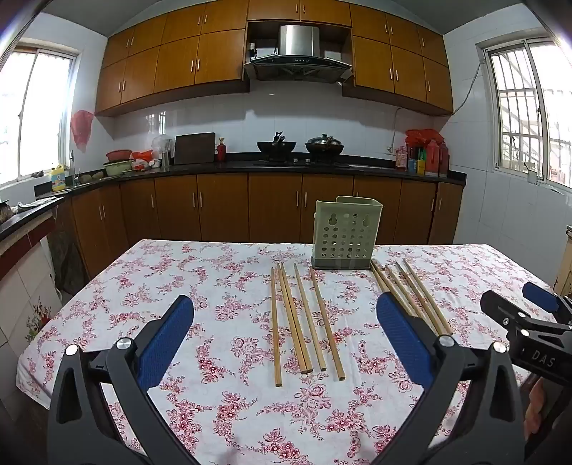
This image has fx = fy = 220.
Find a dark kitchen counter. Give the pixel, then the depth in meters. (286, 166), 1.49 metres
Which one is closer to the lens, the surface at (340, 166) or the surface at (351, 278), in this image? It's the surface at (351, 278).
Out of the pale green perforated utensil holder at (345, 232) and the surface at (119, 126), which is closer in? The pale green perforated utensil holder at (345, 232) sits closer.
